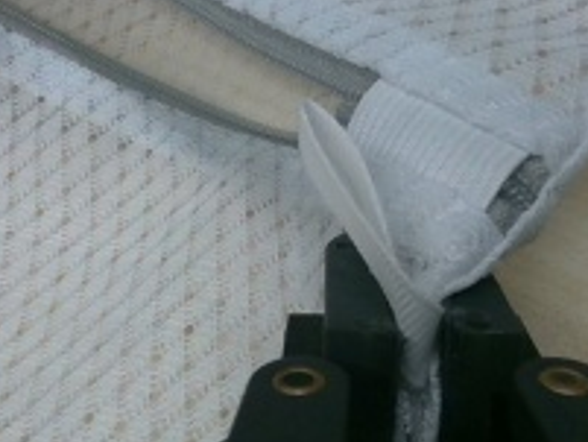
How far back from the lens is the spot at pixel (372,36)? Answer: 13.2 centimeters.
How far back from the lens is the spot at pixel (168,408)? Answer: 10.1 centimeters.
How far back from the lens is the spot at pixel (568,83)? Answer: 11.3 centimeters.
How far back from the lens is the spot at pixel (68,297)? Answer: 12.2 centimeters.
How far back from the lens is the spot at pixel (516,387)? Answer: 6.8 centimeters.
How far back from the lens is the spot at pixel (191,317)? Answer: 11.1 centimeters.
